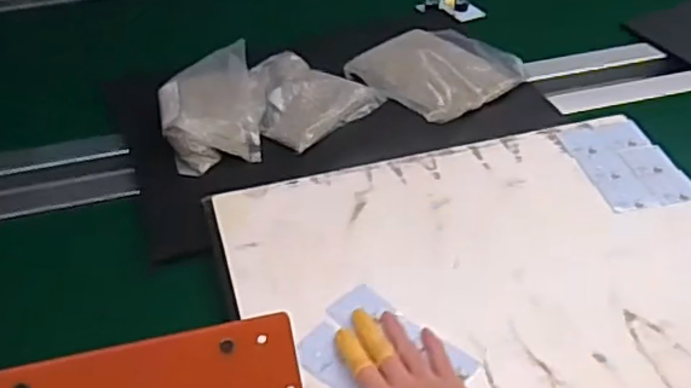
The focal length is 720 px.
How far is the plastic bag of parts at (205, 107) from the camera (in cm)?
83.3
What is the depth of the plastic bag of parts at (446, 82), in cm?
89.2
